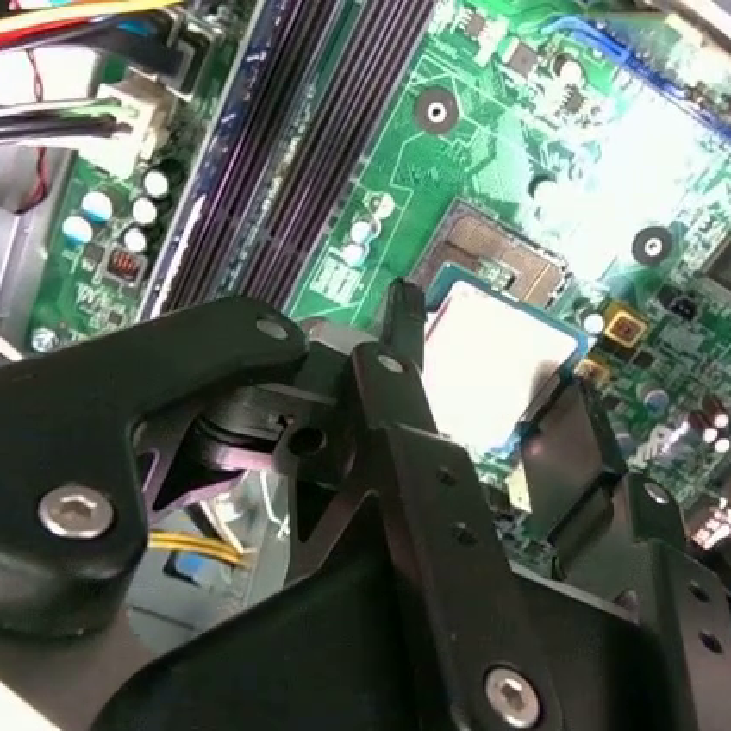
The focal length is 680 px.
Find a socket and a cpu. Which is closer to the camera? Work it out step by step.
Socket: at (502, 259), depth ≈ 20.3 cm
Cpu: at (478, 347), depth ≈ 14.8 cm
Comparison: 14.8 < 20.3
Answer: cpu
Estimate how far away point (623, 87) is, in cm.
18.2
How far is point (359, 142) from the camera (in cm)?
18.6
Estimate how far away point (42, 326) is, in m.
0.211
